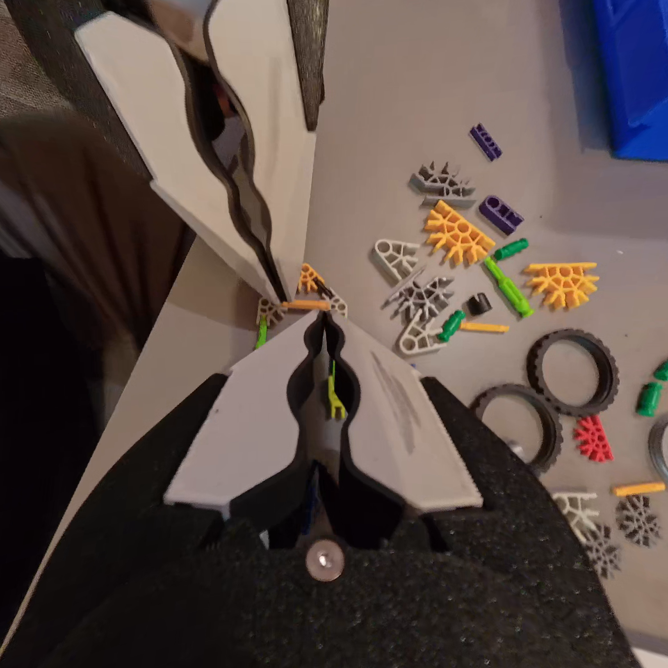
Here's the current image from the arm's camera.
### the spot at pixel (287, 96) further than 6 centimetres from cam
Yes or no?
yes

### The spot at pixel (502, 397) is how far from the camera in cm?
about 16.7 centimetres

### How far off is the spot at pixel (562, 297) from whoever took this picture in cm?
about 17.6 centimetres

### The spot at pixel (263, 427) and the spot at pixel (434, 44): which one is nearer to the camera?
the spot at pixel (263, 427)

